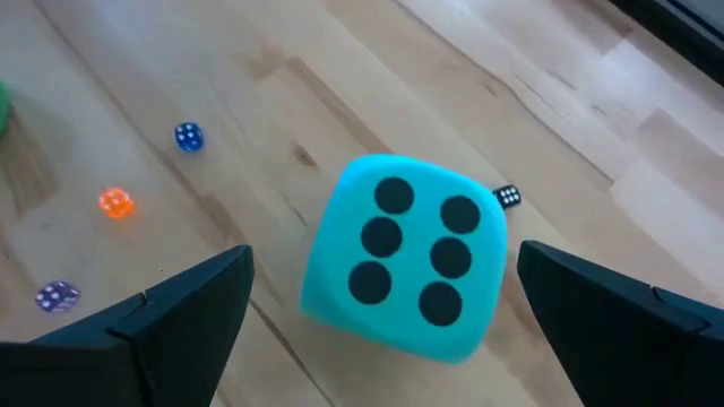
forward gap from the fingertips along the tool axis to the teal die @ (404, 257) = 1.4 in
